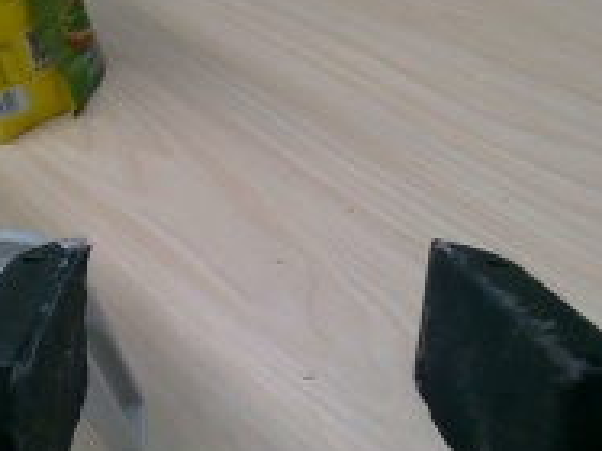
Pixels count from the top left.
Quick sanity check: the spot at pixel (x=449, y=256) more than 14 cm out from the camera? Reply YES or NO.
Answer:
NO
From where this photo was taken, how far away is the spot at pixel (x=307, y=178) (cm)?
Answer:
28.3 cm.
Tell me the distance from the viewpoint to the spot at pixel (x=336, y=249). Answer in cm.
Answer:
Close to 25.6 cm.
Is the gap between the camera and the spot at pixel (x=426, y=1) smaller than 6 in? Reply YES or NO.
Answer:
NO
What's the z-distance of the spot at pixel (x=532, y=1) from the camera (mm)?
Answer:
The spot at pixel (x=532, y=1) sits about 374 mm away.
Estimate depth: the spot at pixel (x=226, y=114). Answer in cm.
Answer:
I'd estimate 31.3 cm.
